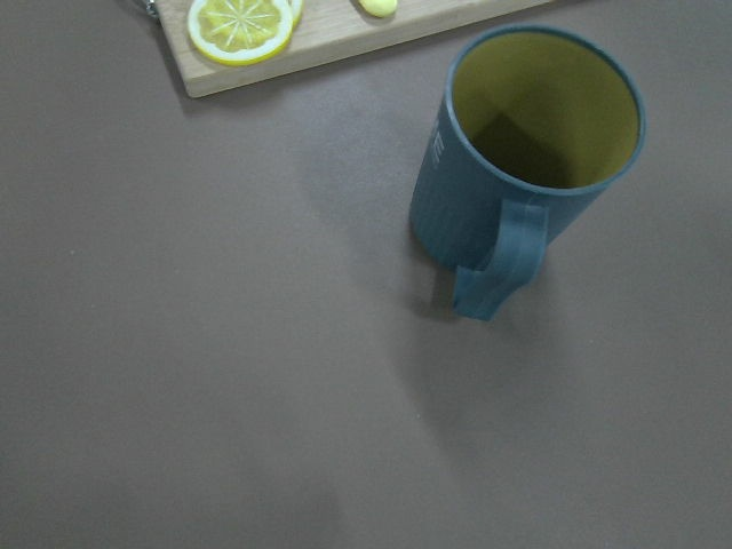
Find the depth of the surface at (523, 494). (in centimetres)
24.8 centimetres
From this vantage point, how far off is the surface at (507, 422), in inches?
10.2 inches
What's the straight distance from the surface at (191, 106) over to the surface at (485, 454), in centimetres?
25.0 centimetres
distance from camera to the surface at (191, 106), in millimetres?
310 millimetres
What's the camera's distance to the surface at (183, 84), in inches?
12.4 inches
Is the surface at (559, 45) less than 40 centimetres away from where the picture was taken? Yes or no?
yes
